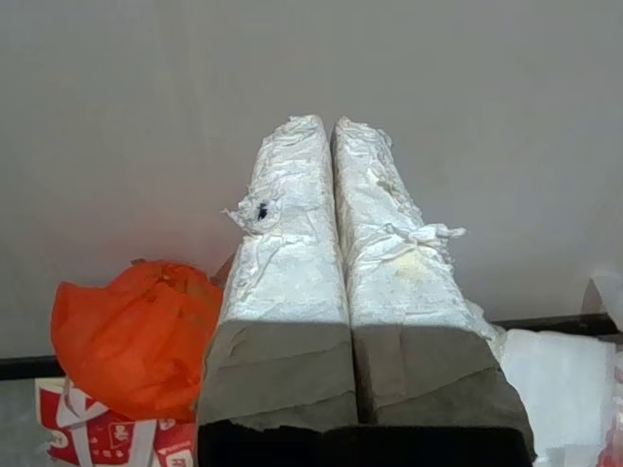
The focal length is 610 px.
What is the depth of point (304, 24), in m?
0.62
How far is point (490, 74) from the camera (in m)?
0.67
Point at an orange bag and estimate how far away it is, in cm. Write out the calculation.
Pixel: (132, 327)
Opposite edges: (111, 409), (148, 262)
Size in pixels = √((148 − 111)² + (409 − 262)²) = 152 px
True size ≈ 18.4 cm
Depth = focal length × true size / size in pixels = 610 × 18.4 / 152 = 73.8 cm
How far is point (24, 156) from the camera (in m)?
0.72
